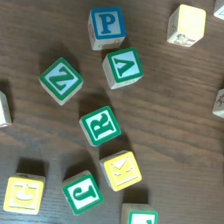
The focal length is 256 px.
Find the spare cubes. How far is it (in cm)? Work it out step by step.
Position in the image: (99, 126)
Edge pixels: (84, 134), (115, 118)
Apparent size = sqrt((115 - 84)^2 + (134 - 118)^2) = 35 px
Real size: about 3.2 cm
Distance = focal length * real size / apparent size = 256 * 3.2 / 35 = 23.4 cm
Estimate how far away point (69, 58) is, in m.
0.265
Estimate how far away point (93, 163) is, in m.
0.268
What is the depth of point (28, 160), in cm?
25.4
